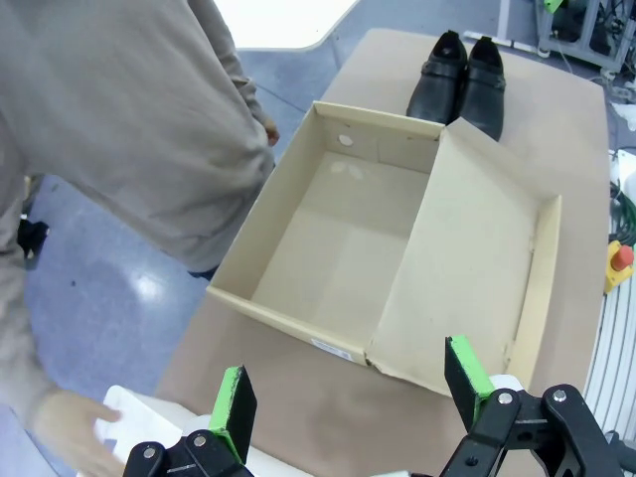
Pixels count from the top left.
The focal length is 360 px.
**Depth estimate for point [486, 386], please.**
about 0.093m

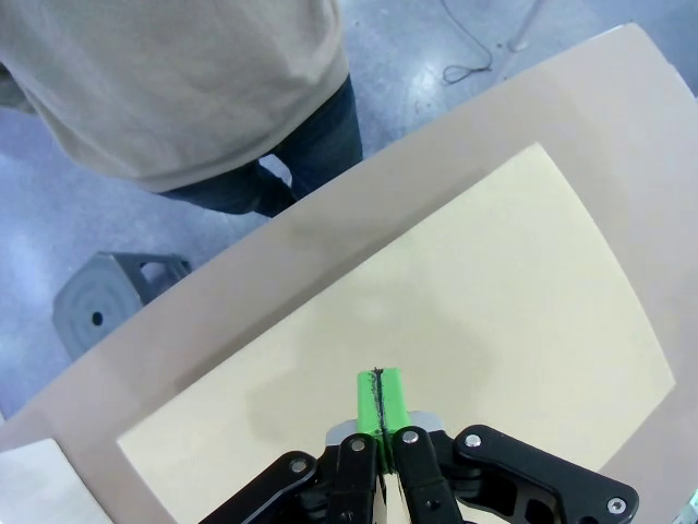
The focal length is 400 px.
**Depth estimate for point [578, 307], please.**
about 0.221m

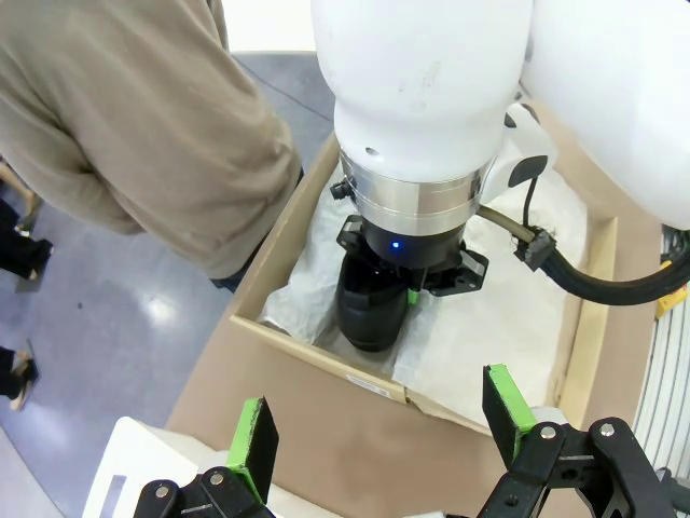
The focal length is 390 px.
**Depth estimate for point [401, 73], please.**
about 0.124m

